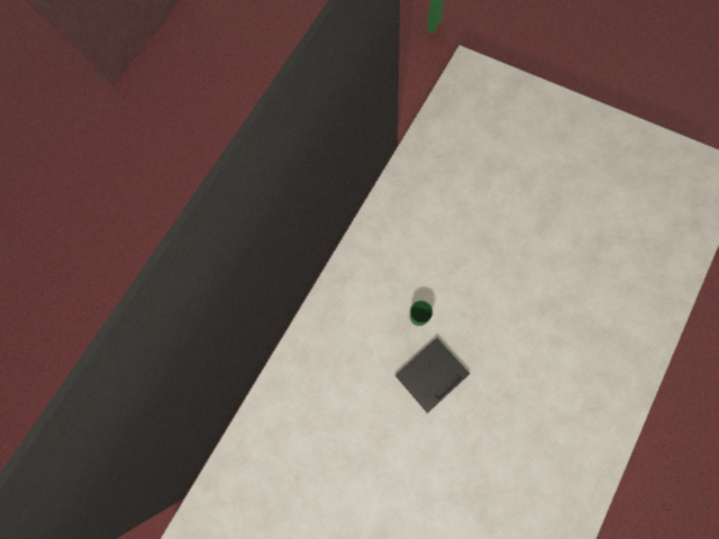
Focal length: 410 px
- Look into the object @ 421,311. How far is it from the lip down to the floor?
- 9cm.
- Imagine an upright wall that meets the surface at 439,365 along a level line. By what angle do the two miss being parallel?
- 89°.
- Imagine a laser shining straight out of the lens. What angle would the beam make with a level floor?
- 75°.
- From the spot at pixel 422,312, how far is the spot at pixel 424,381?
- 18cm.
